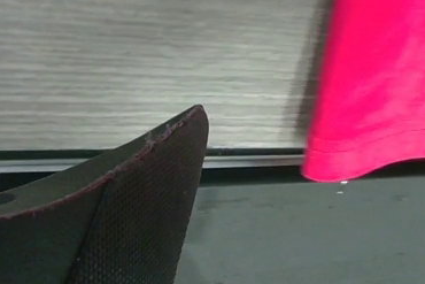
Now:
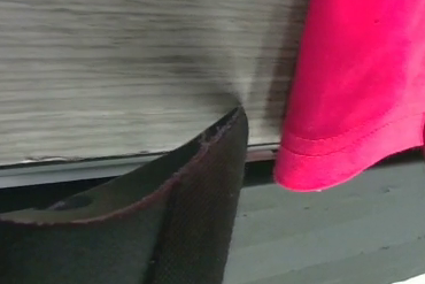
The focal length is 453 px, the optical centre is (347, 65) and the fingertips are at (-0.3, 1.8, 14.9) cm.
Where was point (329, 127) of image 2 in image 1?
[342, 131]
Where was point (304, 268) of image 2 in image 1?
[329, 263]
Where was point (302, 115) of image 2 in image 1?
[322, 122]
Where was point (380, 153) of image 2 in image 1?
[386, 159]
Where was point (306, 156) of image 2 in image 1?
[323, 153]
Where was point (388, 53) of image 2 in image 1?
[388, 78]
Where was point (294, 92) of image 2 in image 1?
[316, 103]
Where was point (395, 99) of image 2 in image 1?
[396, 115]
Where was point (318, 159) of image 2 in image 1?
[333, 156]
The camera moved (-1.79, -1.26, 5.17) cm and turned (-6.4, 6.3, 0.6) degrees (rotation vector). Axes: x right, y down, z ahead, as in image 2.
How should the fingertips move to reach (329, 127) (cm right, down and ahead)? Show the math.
Match in image 1: (342, 131)
Lens distortion: small
Without the rotation = (342, 131) rotated by (6.4, -6.3, -0.6) degrees = (293, 80)
Shift in y = 80 − 127 = -47 px
Pixels from centre = 80 − 65 = 15 px
Depth = (focal length × move down − pixels from centre × move ahead) ÷ shift = (453 × (-1.26) − 15 × 5.17) ÷ (-47) = (-570.78 − 77.55) ÷ (-47) = -648.33 ÷ (-47) = 13.8 cm
Right of the camera = (x − centre x) × depth ÷ focal length = (329 − 347) × 13.8 ÷ 453 = -0.5 cm
Down from the camera = (y − centre y) × depth ÷ focal length = (127 − 65) × 13.8 ÷ 453 = 1.9 cm
Offset = (right, down, depth) − fingertips = (-0.5, 1.9, 13.8) − (-0.3, 1.8, 14.9) = (-0.2, 0.1, -1.1) cm
Would closing now pinch that exact spot? yes
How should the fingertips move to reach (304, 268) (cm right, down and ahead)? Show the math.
Match in image 1: (329, 263)
Lens distortion: small
Without the rotation = (329, 263) rotated by (6.4, -6.3, -0.6) degrees = (282, 207)
Shift in y = 207 − 268 = -61 px
Pixels from centre = 207 − 65 = 142 px
Depth = (focal length × move down − pixels from centre × move ahead) ÷ shift = (453 × (-1.26) − 142 × 5.17) ÷ (-61) = (-570.78 − 734.14) ÷ (-61) = -1304.92 ÷ (-61) = 21.4 cm
Right of the camera = (x − centre x) × depth ÷ focal length = (304 − 347) × 21.4 ÷ 453 = -2.0 cm
Down from the camera = (y − centre y) × depth ÷ focal length = (268 − 65) × 21.4 ÷ 453 = 9.6 cm
Offset = (right, down, depth) − fingertips = (-2.0, 9.6, 21.4) − (-0.3, 1.8, 14.9) = (-1.7, 7.8, 6.5) cm
Would closing now pinch that exact spot? no
